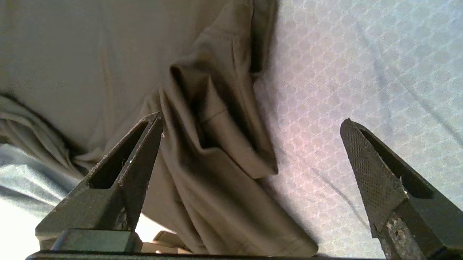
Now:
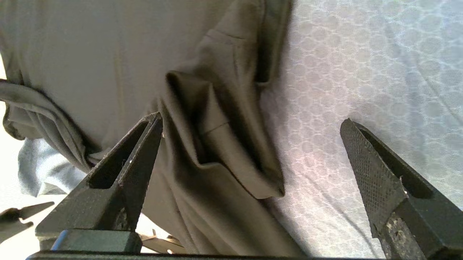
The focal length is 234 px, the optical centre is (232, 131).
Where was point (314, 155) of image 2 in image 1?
[301, 135]
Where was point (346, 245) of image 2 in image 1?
[332, 211]
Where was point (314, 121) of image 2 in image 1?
[299, 106]
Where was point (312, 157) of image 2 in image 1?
[300, 137]
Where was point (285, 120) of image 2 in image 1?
[275, 107]
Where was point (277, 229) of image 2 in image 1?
[273, 205]
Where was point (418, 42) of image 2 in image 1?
[381, 35]
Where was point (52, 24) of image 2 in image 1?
[26, 25]
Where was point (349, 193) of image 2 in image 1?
[333, 165]
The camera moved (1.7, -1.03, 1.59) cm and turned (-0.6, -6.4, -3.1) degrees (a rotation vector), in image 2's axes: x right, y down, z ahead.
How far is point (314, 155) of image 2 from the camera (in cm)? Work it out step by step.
Same point in image 1: (301, 135)
Lens distortion: small
With the camera's turn undone = (301, 135) rotated by (0.6, 6.4, 3.1) degrees = (330, 137)
Disparity in y = 137 − 155 = -18 px
Pixels from centre = 137 − 131 = 6 px
Depth = (focal length × move down − pixels from centre × move ahead) ÷ disparity = (234 × (-1.03) − 6 × 1.59) ÷ (-18) = (-241.02 − 9.54) ÷ (-18) = -250.56 ÷ (-18) = 13.9 cm
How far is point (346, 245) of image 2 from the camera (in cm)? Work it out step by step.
Same point in image 1: (332, 211)
Lens distortion: small
With the camera's turn undone = (332, 211) rotated by (0.6, 6.4, 3.1) degrees = (359, 219)
Disparity in y = 219 − 245 = -26 px
Pixels from centre = 219 − 131 = 88 px
Depth = (focal length × move down − pixels from centre × move ahead) ÷ disparity = (234 × (-1.03) − 88 × 1.59) ÷ (-26) = (-241.02 − 139.92) ÷ (-26) = -380.94 ÷ (-26) = 14.7 cm
